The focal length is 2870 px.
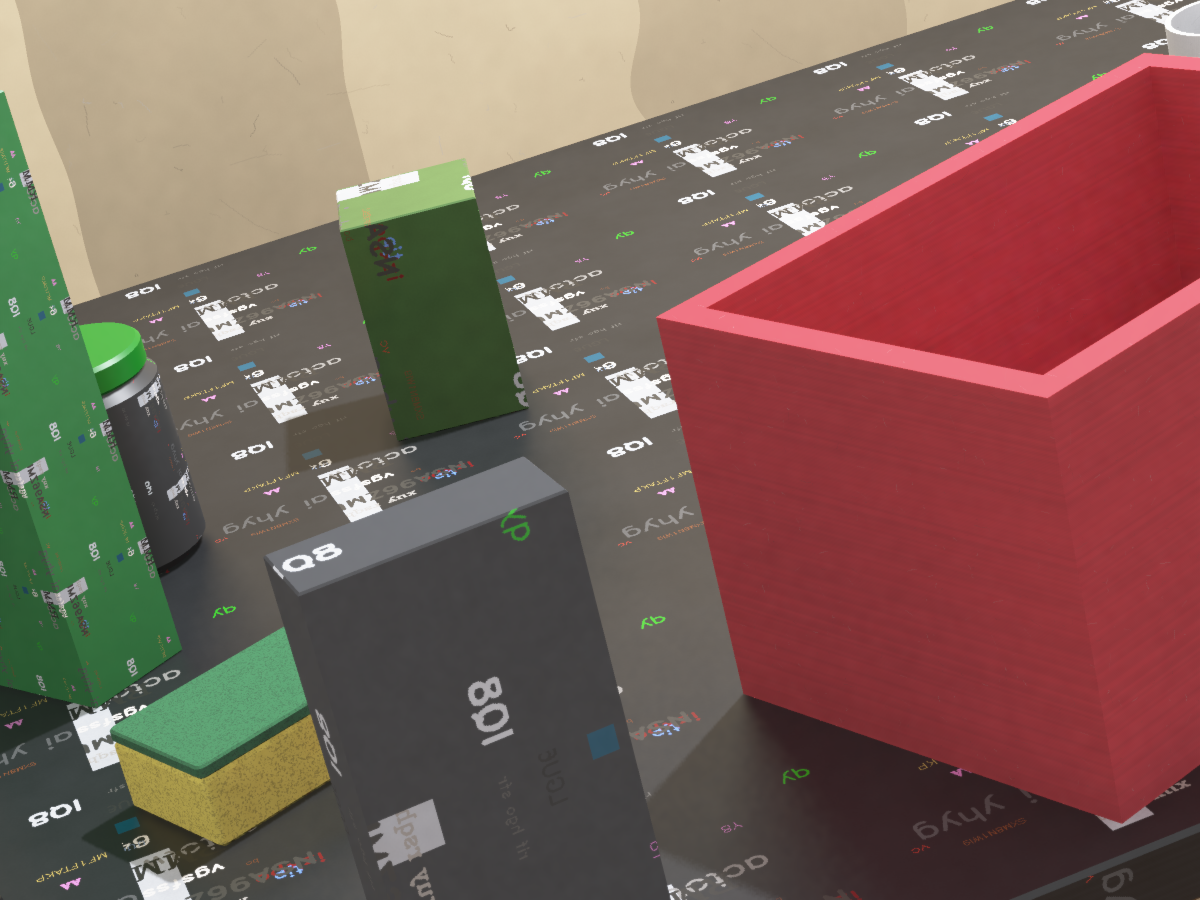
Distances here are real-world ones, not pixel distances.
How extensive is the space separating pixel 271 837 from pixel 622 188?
73.9 cm

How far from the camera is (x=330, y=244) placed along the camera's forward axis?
1.836 meters

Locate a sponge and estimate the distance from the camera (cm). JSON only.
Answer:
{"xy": [225, 745], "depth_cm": 115.5}

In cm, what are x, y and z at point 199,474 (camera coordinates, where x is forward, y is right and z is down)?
(153.0, -21.4, 1.3)

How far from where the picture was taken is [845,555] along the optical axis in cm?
108.6

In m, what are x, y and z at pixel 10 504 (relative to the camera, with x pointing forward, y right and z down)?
(1.267, -0.261, 0.024)

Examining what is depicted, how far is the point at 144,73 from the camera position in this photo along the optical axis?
180.8cm

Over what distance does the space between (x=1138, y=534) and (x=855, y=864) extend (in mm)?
159

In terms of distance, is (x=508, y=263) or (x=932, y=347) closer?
(x=932, y=347)

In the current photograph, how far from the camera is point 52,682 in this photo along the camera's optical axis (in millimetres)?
1313

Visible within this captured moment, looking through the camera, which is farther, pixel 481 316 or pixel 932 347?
pixel 481 316

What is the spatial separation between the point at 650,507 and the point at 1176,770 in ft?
1.248

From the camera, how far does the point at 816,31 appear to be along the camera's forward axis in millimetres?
1949

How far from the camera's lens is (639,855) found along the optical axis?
3.186 ft

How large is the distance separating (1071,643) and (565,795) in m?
0.192

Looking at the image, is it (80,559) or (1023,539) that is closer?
(1023,539)

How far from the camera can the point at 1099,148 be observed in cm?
124.4

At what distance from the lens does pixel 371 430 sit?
1.532 metres
